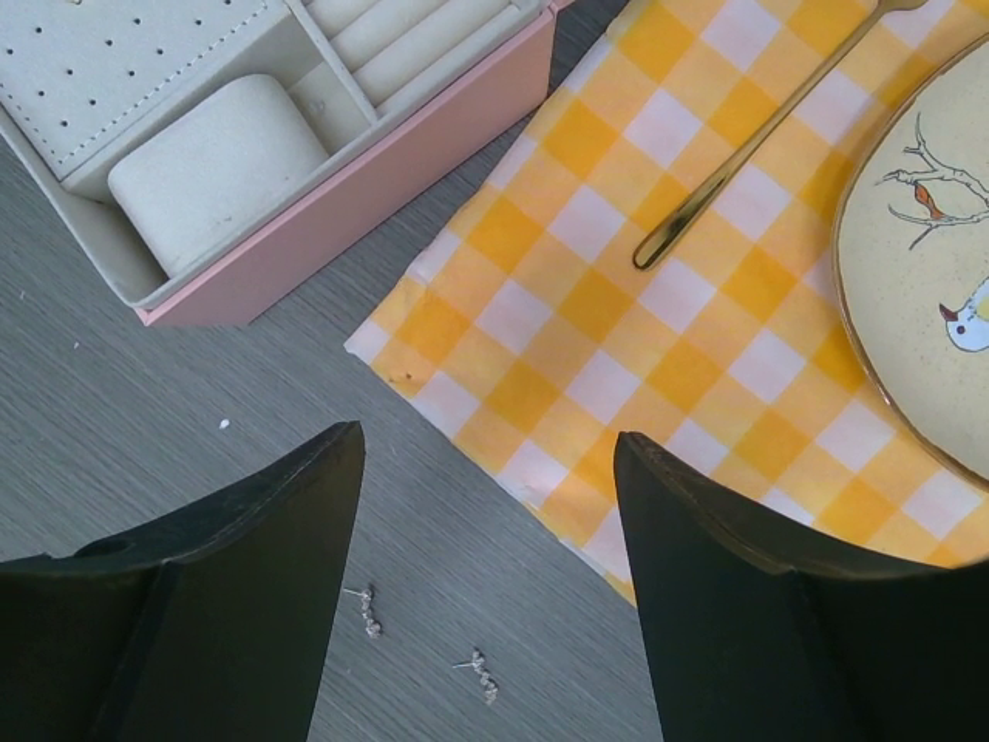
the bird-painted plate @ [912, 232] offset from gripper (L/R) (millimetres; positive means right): 178
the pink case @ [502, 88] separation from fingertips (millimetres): 142
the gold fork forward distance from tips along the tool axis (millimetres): 134
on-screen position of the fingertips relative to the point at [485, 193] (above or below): below
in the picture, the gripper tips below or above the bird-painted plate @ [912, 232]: below
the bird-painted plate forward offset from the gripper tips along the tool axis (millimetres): 126
